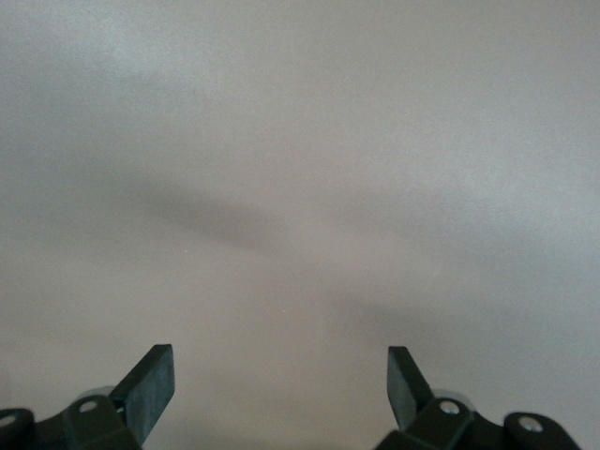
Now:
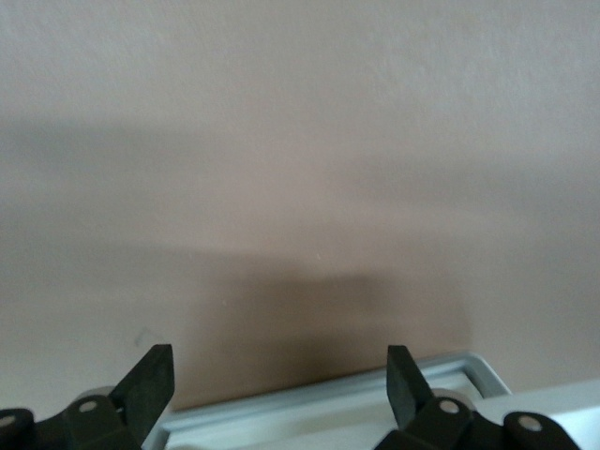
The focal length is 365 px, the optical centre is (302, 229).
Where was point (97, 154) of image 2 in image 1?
[217, 389]
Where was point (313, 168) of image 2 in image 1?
[364, 430]
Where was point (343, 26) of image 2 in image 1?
hidden
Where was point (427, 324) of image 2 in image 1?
out of view
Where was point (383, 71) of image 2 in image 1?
hidden
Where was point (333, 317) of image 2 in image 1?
out of view
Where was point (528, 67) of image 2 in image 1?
[524, 405]
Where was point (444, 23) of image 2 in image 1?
[476, 370]
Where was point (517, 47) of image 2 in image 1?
[519, 393]
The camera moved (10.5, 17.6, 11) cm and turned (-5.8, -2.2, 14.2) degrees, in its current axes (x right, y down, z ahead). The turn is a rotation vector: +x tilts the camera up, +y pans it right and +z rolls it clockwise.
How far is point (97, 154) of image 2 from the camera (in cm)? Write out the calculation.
In image 1: (217, 389)
Lens distortion: small
With the camera's turn undone = (217, 389) rotated by (5.8, 2.2, -14.2) degrees = (270, 359)
Shift in y = 359 − 154 = 205 px
Pixels from centre = 359 − 229 = 130 px
Depth = (focal length × move down − pixels from centre × move ahead) / shift = (365 × 17.6 − 130 × 11) / 205 = (6424 − 1430) / 205 = 4994 / 205 = 24.4 cm
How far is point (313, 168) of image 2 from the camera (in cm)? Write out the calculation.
In image 1: (364, 430)
Lens distortion: small
With the camera's turn undone = (364, 430) rotated by (5.8, 2.2, -14.2) degrees = (417, 364)
Shift in y = 364 − 168 = 196 px
Pixels from centre = 364 − 229 = 135 px
Depth = (focal length × move down − pixels from centre × move ahead) / shift = (365 × 17.6 − 135 × 11) / 196 = (6424 − 1485) / 196 = 4939 / 196 = 25.2 cm
